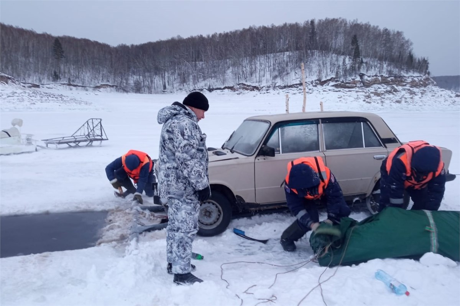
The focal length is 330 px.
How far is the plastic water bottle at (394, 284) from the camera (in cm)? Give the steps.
Endpoints: (375, 272), (408, 295)
Actual size ≈ 37.4 cm
Apparent size = √((408 − 375)² + (295 − 272)²) = 40 px
Depth = focal length × actual size ÷ apparent size = 330 × 37.4 ÷ 40 = 308.6 cm
